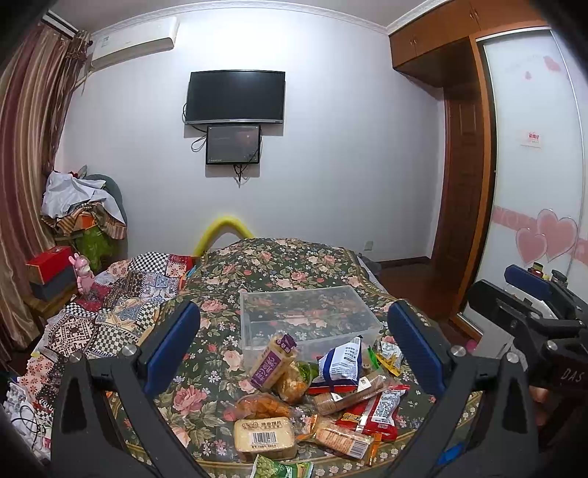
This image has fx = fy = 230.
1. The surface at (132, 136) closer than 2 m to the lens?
yes
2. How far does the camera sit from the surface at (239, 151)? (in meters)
1.47
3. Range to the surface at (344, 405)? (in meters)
0.25
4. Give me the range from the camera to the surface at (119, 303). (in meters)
0.69
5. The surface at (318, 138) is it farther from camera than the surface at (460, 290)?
yes
